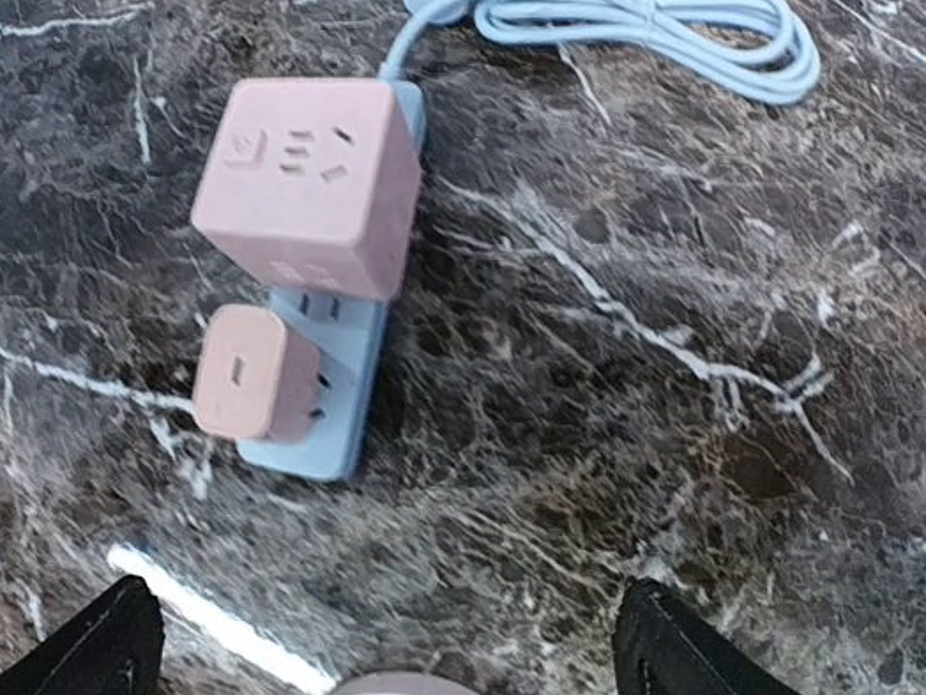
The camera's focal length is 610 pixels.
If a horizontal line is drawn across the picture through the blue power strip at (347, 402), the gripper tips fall below it.
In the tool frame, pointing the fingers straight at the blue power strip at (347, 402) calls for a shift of 1.6 centimetres left and 3.9 centimetres down.
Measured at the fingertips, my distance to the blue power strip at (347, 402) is 13.2 centimetres.
